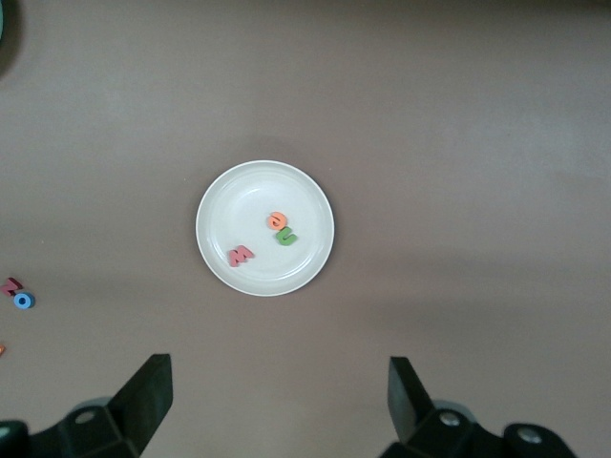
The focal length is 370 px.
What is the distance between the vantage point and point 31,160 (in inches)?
21.28

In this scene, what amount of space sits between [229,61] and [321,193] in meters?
0.23

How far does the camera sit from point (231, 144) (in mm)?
539

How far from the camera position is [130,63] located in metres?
0.52

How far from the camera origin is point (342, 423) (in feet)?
1.99

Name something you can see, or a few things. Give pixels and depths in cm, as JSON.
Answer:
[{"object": "beige plate", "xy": [223, 204], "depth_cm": 54.3}]

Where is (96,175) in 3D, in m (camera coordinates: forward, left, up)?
(0.544, 0.313, 0.082)

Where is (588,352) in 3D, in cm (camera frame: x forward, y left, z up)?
(58.6, -45.0, -19.6)

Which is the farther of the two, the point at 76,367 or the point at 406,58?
the point at 76,367

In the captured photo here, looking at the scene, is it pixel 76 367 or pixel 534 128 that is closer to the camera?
pixel 534 128

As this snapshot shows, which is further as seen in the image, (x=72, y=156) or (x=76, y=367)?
(x=76, y=367)

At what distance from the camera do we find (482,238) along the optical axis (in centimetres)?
56.2

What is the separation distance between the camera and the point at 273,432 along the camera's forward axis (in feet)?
2.00

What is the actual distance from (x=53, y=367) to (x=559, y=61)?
90.3cm

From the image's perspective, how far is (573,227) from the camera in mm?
560

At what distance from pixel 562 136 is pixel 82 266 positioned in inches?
29.53

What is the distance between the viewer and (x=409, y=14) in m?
0.52

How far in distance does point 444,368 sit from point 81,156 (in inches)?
25.50
